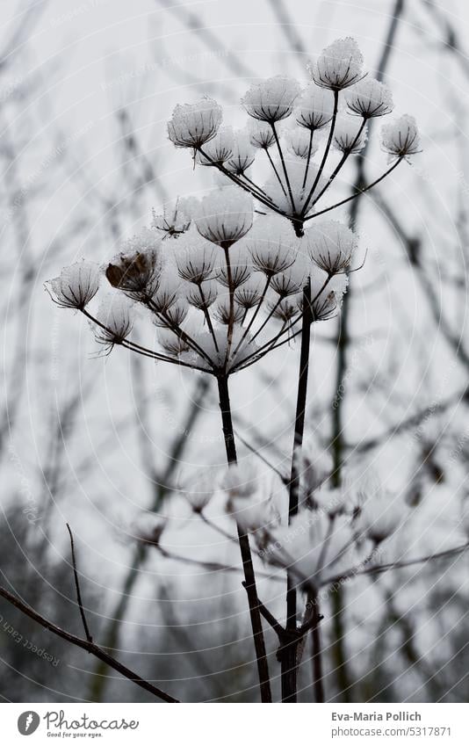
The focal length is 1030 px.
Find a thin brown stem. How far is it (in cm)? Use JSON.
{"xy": [244, 549], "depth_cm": 39.7}
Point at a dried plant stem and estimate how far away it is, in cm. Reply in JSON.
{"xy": [292, 506], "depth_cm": 39.6}
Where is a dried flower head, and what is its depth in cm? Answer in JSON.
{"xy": [137, 266], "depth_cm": 39.0}
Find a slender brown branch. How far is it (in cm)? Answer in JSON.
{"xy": [78, 588], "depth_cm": 38.7}
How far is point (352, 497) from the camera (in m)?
0.397
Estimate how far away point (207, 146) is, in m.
0.424
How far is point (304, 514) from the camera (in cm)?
39.7
